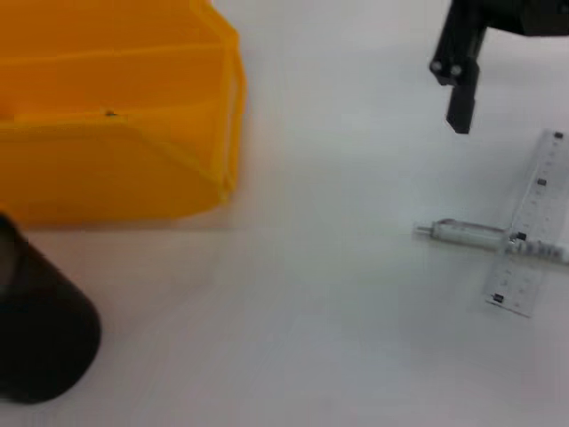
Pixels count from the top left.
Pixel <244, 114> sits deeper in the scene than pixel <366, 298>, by 0.10 m.
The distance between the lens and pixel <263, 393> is 0.32 m.
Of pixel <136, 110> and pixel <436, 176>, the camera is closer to pixel <436, 176>.
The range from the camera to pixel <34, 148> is 0.32 m.
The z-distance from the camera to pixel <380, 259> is 0.36 m.
